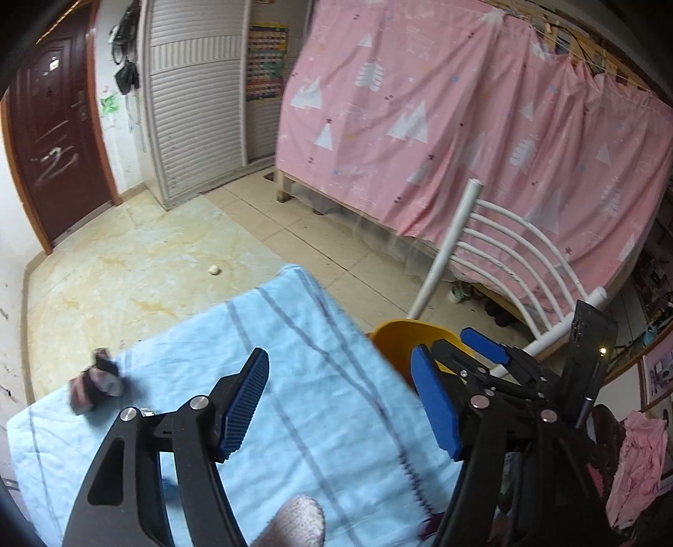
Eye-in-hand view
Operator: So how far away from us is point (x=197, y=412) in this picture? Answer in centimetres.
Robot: 6.6cm
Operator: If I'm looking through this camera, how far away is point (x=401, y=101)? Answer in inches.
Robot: 37.7in
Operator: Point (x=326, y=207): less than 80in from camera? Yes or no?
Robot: Yes
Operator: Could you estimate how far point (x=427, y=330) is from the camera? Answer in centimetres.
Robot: 45.3cm
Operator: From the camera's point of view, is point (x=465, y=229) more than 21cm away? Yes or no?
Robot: Yes
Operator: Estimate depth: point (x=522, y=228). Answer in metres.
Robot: 0.914m
